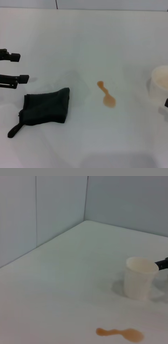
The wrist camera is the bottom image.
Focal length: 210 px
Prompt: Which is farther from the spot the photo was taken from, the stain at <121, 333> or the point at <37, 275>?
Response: the point at <37, 275>

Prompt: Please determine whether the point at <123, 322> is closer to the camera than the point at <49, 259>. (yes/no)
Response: yes

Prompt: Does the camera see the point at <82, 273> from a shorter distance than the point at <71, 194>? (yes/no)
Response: yes

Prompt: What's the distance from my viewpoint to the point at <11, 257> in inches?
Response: 23.3 inches

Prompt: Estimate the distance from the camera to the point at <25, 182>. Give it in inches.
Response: 22.1 inches

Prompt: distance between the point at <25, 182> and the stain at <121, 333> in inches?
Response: 17.3 inches

